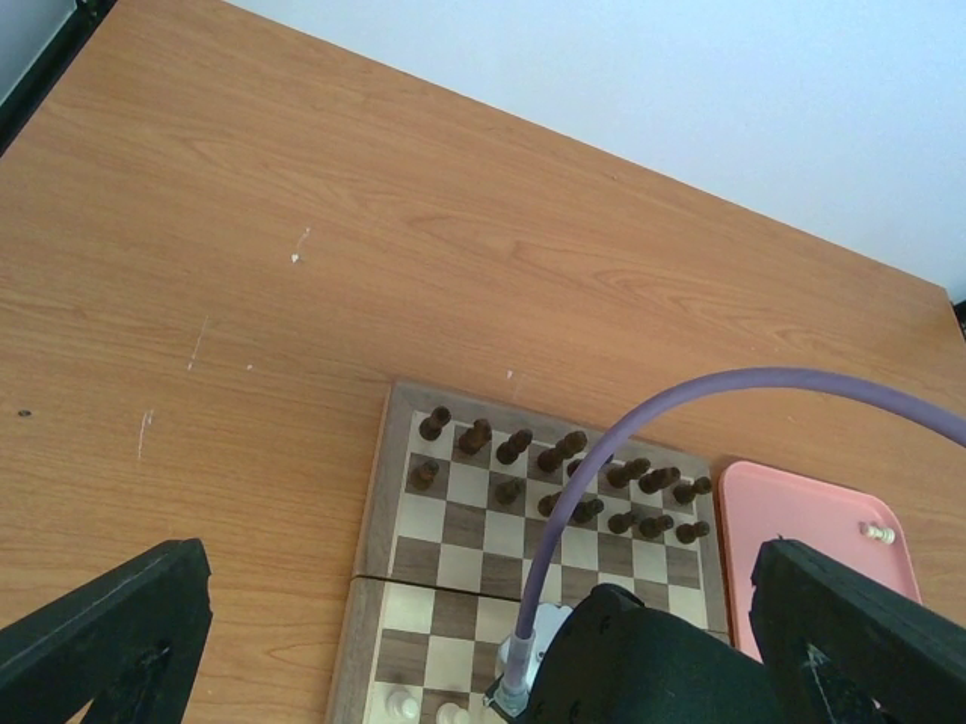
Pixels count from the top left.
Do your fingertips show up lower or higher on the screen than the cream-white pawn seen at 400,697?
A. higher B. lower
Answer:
A.
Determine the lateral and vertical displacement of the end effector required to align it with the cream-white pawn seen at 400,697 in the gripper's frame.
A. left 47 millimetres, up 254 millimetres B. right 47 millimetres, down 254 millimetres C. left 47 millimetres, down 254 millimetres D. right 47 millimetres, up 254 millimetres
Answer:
C.
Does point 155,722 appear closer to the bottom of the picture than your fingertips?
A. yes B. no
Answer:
A.
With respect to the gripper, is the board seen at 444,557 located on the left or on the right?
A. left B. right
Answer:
A.
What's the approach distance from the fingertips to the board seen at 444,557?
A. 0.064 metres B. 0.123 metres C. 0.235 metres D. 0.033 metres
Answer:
C.
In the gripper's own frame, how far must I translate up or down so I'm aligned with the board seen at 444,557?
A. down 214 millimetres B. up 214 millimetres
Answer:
A.
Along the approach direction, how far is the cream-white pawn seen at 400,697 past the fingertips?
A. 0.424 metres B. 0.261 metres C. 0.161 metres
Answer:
C.
